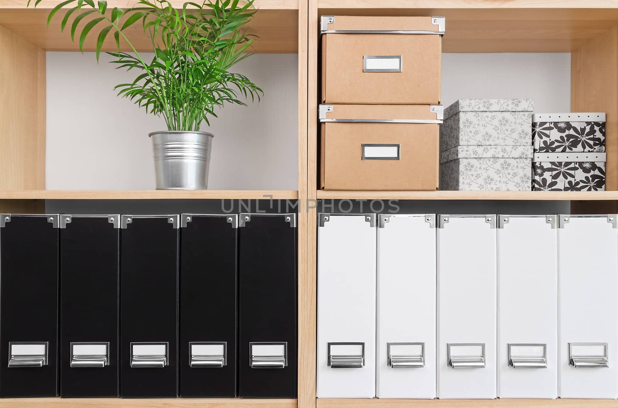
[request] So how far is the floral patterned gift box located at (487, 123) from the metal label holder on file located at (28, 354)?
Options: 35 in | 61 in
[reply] 35 in
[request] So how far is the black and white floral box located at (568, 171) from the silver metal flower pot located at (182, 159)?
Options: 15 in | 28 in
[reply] 28 in
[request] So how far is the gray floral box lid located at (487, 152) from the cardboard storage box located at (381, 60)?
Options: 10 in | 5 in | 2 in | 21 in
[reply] 10 in
